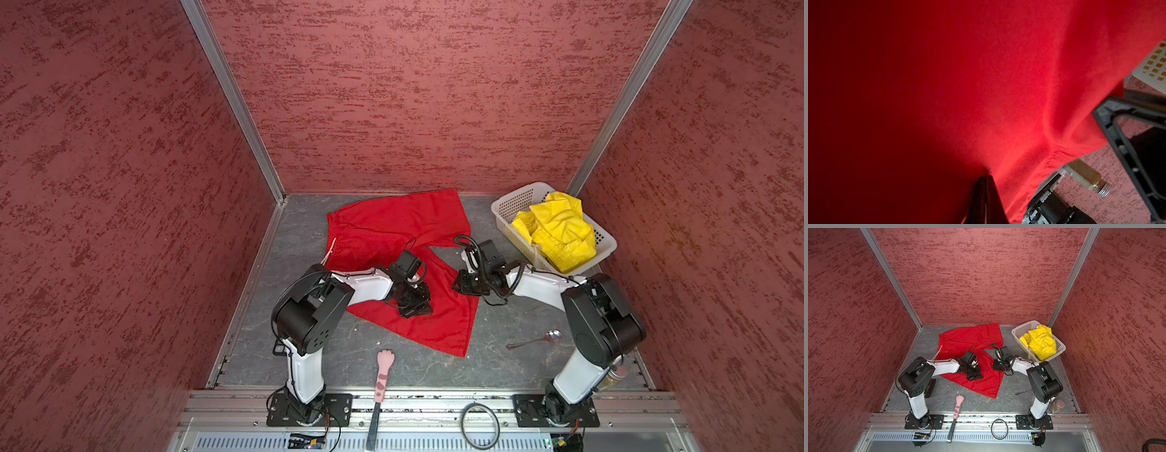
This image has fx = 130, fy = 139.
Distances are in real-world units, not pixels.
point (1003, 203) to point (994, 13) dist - 148 millimetres
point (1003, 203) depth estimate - 128 millimetres
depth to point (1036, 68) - 69 millimetres
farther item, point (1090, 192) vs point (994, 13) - point (1090, 192)
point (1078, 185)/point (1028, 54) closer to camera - point (1028, 54)
